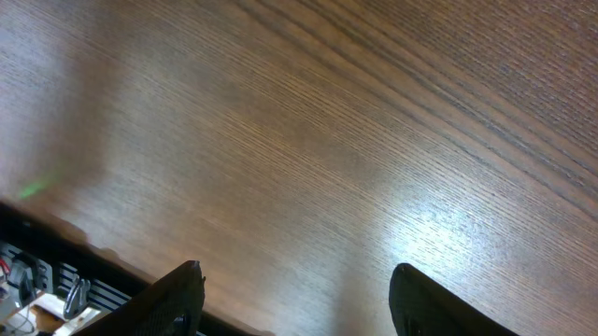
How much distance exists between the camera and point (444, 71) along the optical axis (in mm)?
173

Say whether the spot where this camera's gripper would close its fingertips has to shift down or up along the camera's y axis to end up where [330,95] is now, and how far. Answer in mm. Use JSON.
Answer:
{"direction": "up", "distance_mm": 81}

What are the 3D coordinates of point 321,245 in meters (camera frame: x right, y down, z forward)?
(0.022, 0.068, 0.260)

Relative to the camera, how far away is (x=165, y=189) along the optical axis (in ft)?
0.893

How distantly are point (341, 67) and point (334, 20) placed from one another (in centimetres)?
2.7

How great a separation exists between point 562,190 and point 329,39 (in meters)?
0.174

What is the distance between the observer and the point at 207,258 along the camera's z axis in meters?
0.305

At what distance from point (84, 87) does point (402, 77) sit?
0.239m

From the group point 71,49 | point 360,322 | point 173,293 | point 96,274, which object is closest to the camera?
point 173,293

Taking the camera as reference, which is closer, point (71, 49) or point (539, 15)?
point (539, 15)

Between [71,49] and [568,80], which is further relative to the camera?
[71,49]

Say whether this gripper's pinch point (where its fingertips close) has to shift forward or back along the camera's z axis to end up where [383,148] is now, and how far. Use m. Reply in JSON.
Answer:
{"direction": "forward", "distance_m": 0.109}

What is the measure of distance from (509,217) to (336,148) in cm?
12.7

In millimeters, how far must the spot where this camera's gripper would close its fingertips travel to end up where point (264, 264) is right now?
205

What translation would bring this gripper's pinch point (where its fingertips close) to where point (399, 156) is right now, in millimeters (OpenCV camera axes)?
(70, -42, 109)

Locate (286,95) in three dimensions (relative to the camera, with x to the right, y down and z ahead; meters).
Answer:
(-0.007, -0.048, 0.202)

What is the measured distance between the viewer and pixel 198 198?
0.267 metres

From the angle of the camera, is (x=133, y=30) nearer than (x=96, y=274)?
Yes

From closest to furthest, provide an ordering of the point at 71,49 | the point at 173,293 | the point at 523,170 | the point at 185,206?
the point at 173,293
the point at 523,170
the point at 71,49
the point at 185,206

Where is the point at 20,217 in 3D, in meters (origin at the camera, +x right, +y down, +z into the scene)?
(-0.324, 0.059, 0.352)

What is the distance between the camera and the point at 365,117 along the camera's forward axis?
19.6 cm

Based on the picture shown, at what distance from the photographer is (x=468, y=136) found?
7.36 inches

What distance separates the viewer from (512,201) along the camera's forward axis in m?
0.200

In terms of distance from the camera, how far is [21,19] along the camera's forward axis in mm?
222

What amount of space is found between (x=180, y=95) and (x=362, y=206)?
0.158m

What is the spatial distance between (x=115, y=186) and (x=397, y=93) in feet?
0.858

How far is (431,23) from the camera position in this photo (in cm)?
16.3
